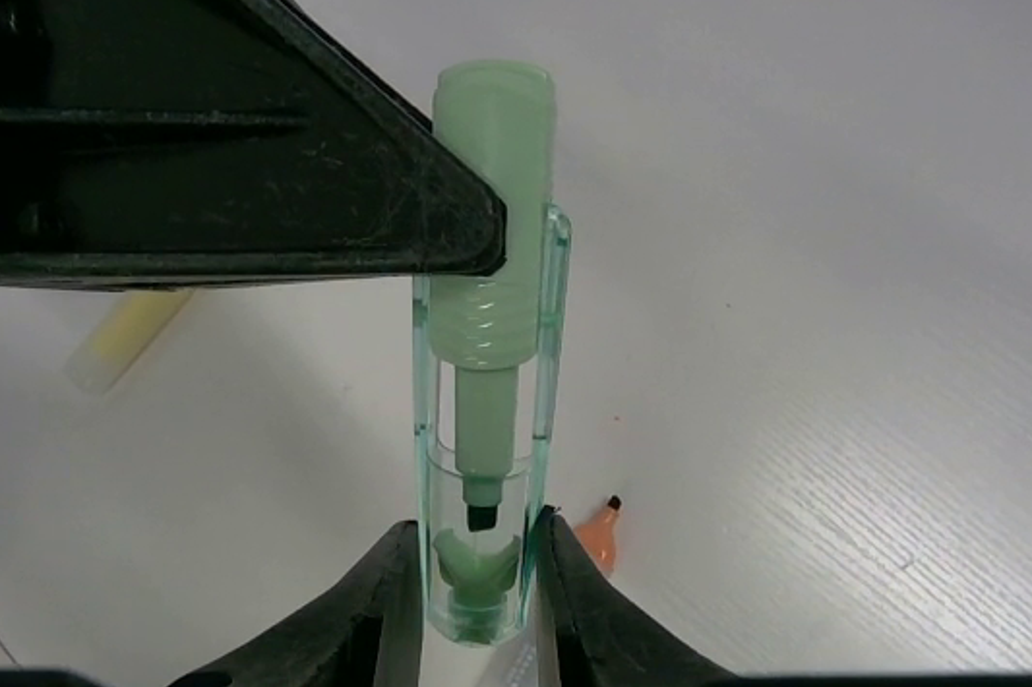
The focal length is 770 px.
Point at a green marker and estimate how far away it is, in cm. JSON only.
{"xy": [488, 333], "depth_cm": 13.0}
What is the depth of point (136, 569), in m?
0.332
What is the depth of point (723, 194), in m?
0.332
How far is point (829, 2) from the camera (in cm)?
34.8
